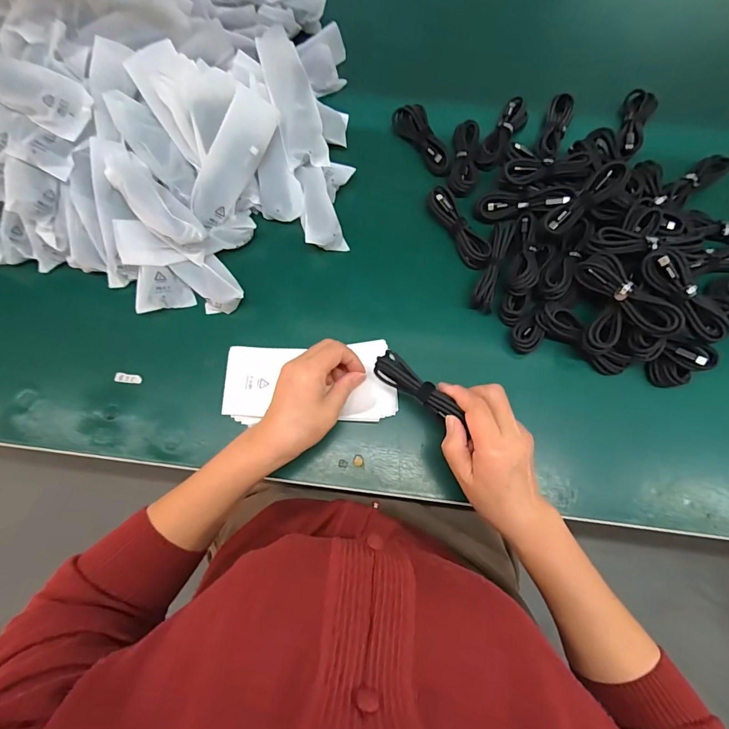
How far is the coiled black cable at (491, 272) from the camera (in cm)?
43.7
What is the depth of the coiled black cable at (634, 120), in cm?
49.5
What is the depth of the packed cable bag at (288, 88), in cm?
44.7
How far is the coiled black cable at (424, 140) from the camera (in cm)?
49.1
